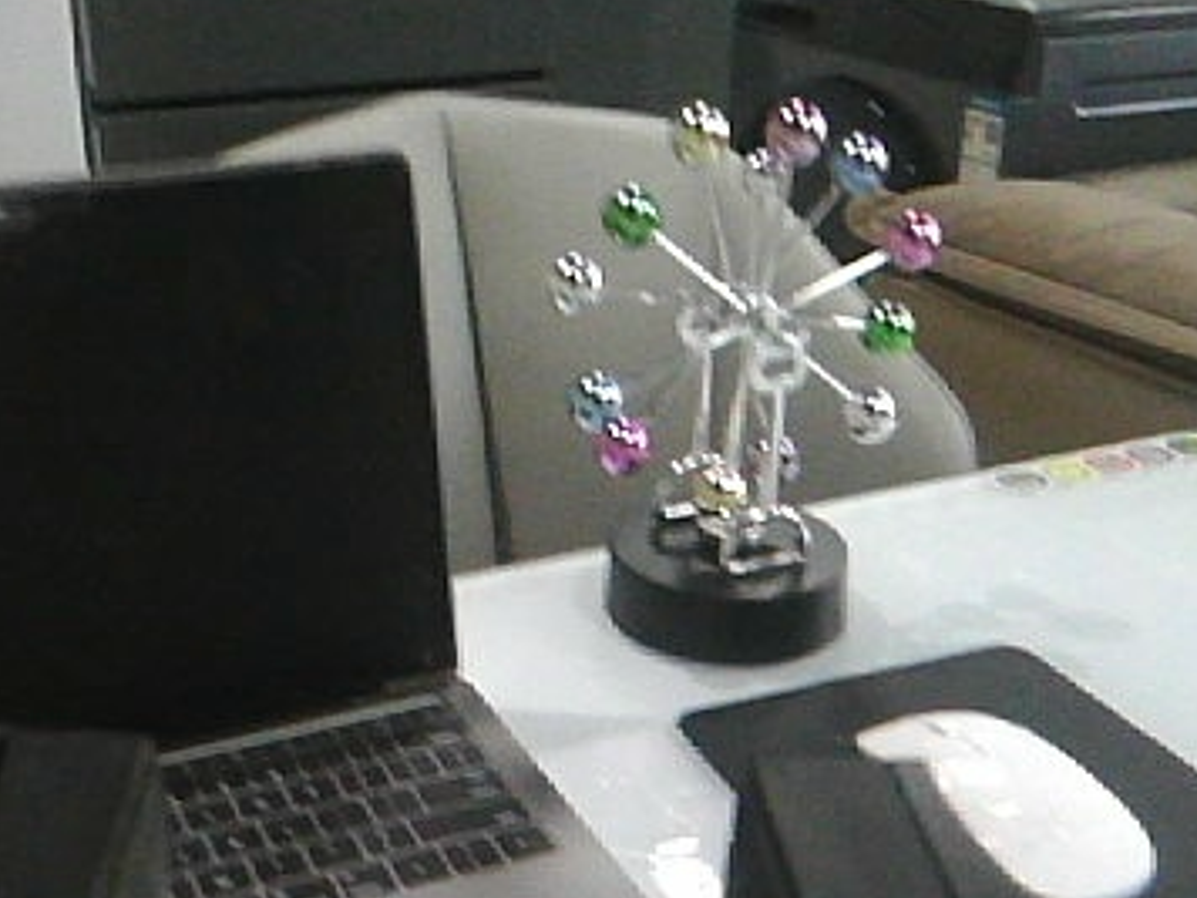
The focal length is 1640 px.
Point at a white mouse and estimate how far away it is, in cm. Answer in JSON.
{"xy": [1067, 839], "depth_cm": 53.8}
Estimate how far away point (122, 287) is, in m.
0.581
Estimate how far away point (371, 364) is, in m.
0.620
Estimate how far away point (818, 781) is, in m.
0.105
